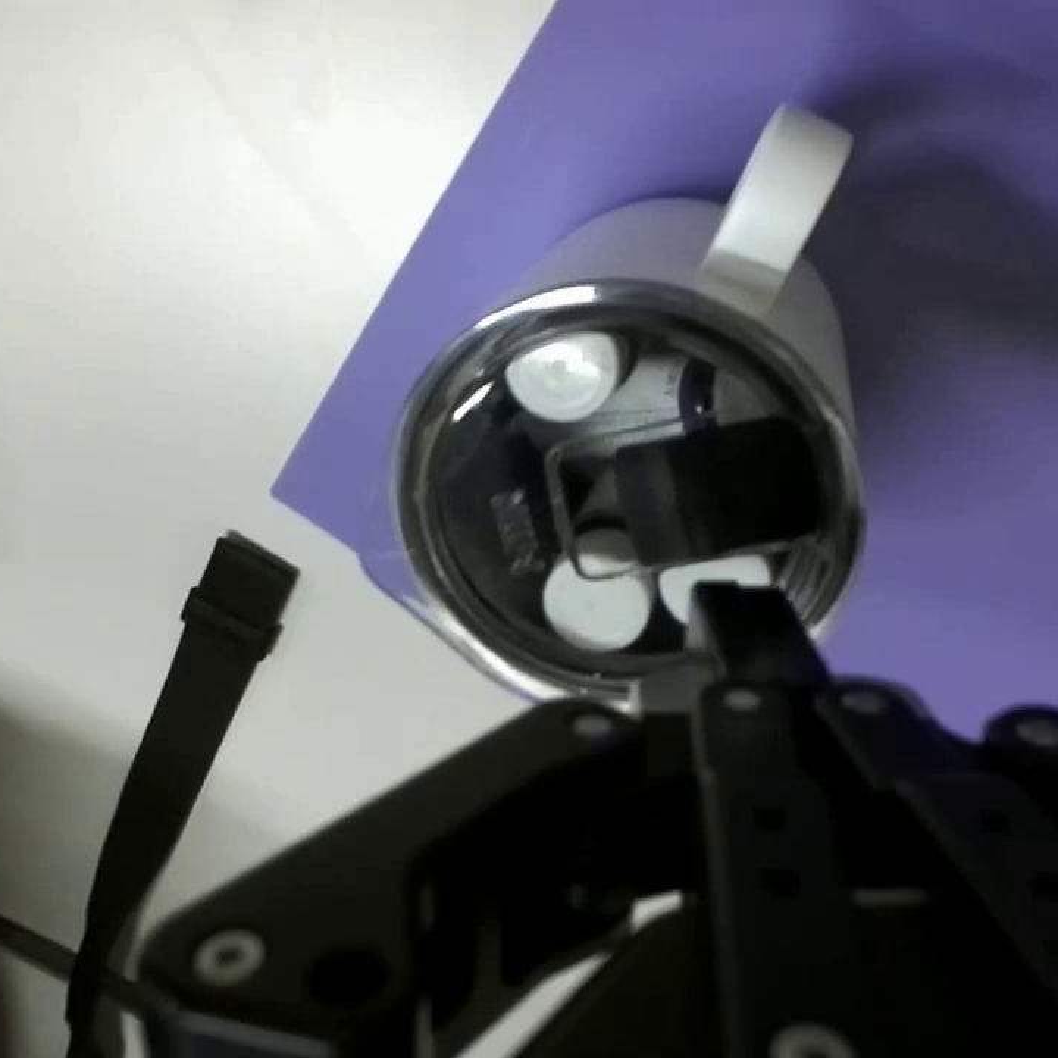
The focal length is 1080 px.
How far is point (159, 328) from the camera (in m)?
0.31
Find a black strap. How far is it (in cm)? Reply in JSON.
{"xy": [240, 597], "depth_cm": 34.0}
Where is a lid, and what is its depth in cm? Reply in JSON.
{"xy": [566, 372], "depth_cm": 19.7}
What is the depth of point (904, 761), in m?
0.11
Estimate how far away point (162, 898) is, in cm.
41.2
